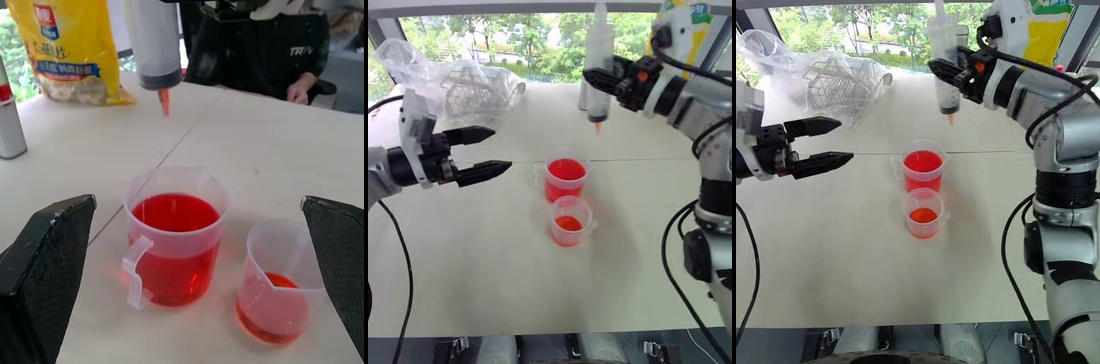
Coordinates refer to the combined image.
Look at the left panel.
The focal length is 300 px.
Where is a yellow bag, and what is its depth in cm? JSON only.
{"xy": [67, 48], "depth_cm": 54.6}
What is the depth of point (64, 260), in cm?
7.4
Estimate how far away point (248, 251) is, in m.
0.237
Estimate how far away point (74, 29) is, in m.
0.530
